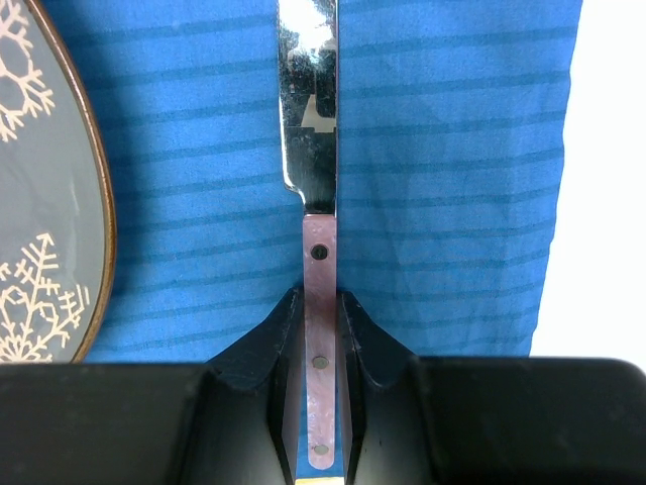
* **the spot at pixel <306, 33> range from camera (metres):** 0.11
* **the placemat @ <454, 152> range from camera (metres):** 0.13
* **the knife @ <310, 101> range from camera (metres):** 0.12
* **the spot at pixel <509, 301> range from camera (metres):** 0.15
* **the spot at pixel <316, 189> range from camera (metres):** 0.13
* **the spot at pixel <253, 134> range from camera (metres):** 0.12
